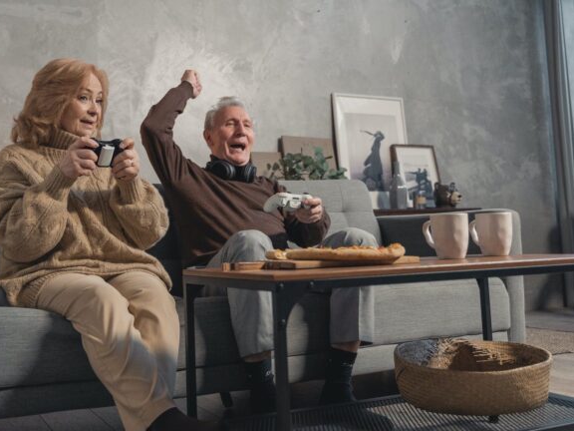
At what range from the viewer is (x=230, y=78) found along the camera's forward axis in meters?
3.51

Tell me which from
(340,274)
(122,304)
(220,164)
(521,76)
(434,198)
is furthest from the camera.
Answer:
(521,76)

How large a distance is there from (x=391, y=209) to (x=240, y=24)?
1.28 m

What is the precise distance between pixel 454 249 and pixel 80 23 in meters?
2.33

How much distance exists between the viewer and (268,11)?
3641 millimetres

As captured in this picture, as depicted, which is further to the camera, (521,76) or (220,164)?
(521,76)

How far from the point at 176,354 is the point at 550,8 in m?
3.92

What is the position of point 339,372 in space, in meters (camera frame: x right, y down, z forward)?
(0.14, 0.42, 1.78)

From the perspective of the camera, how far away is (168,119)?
2.08 m

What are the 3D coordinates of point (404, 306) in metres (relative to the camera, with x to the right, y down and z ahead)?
(0.34, 0.27, 1.97)

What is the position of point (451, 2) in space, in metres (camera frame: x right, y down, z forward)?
(1.05, -1.35, 4.29)

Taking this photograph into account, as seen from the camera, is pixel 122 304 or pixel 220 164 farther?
pixel 220 164

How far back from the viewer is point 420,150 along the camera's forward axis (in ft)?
13.1

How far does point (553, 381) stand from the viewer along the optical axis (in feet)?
7.30

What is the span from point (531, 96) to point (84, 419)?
3.69 m

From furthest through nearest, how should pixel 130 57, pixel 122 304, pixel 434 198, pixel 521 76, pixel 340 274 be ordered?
1. pixel 521 76
2. pixel 434 198
3. pixel 130 57
4. pixel 122 304
5. pixel 340 274

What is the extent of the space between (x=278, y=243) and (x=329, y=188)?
545mm

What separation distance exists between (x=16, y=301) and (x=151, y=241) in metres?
0.40

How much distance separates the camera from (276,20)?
3.67m

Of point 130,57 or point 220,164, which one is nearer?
point 220,164

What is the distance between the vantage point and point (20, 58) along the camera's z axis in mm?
2975

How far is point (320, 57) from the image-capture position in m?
3.79

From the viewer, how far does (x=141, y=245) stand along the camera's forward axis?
1.87 metres
